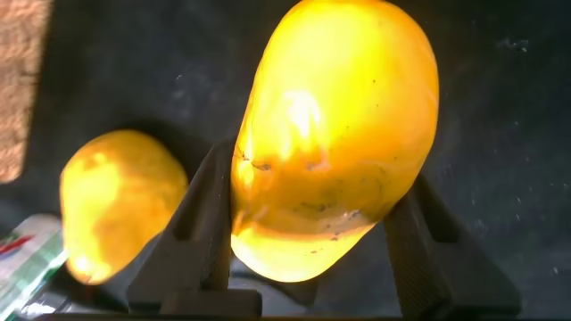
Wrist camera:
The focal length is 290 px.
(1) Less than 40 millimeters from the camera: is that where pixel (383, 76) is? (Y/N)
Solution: N
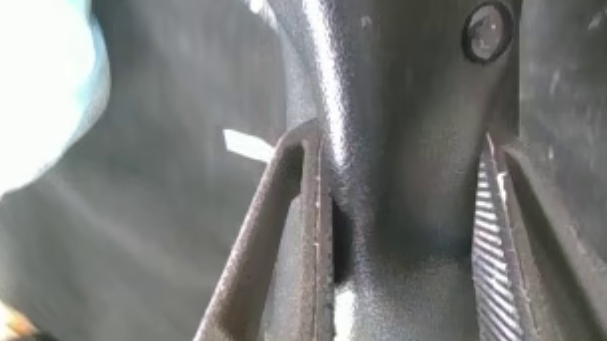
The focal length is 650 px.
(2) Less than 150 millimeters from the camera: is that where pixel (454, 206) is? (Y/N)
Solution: Y
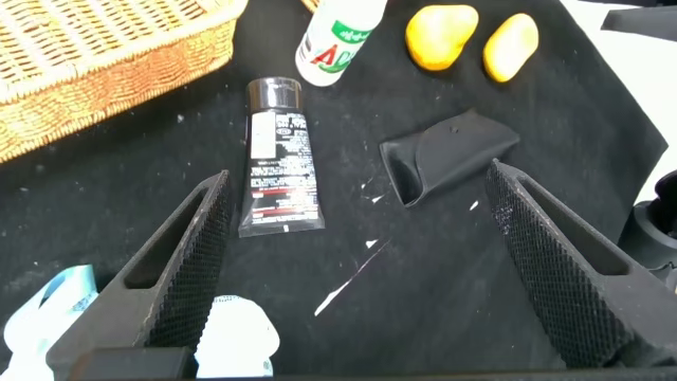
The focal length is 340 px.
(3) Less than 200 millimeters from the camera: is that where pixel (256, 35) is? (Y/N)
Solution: N
